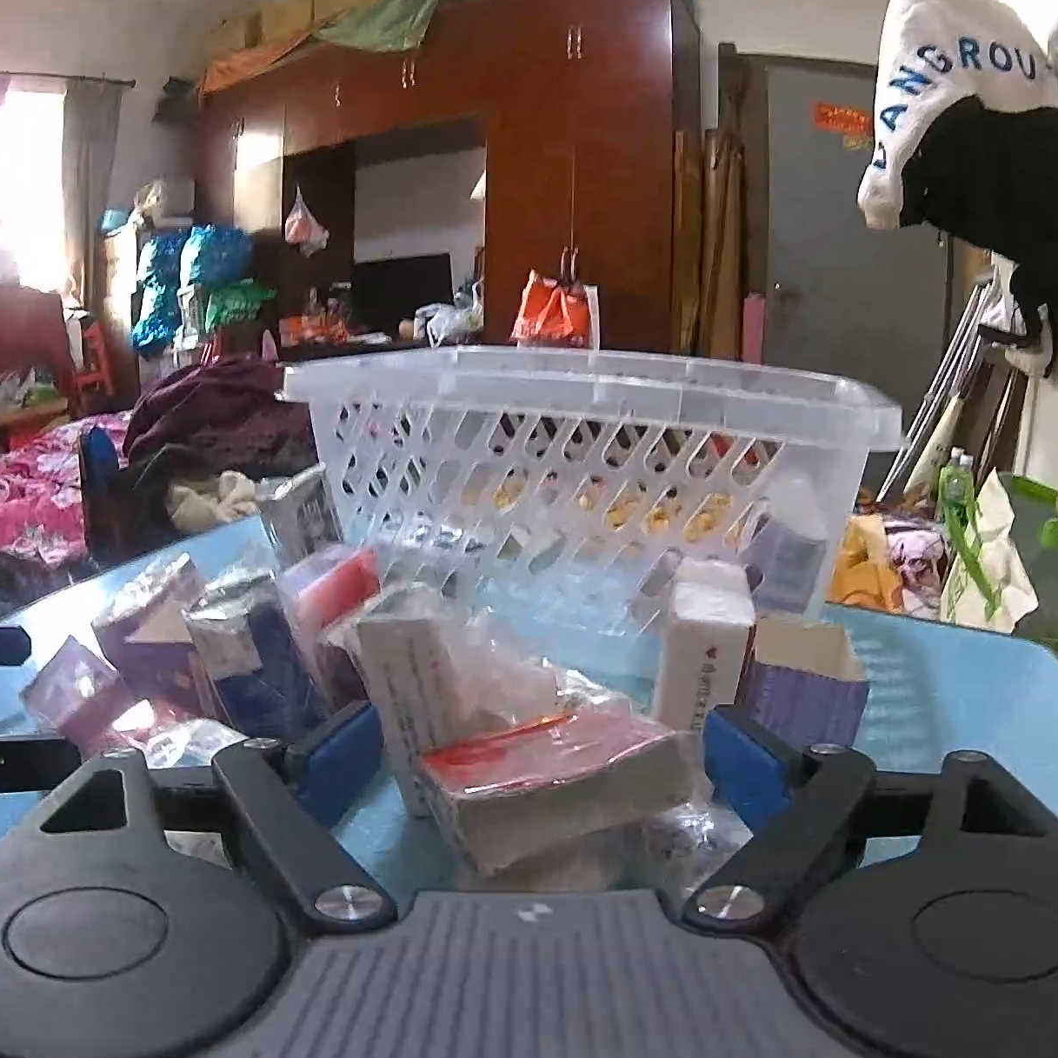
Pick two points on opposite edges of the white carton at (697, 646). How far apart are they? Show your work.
Physical span ≈ 2.5 cm
Edges: (660, 638), (744, 656)
Span in pixels = √((744 − 660)² + (656 − 638)²) = 86 px
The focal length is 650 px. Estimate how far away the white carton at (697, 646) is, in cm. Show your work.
Depth = focal length × physical span / span in pixels = 650 × 2.5 / 86 = 18.9 cm
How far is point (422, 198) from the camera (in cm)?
291.6
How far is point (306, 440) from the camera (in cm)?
145.0
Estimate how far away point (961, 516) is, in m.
0.675
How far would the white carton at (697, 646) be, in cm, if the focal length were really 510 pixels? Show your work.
Depth = focal length × physical span / span in pixels = 510 × 2.5 / 86 = 14.8 cm
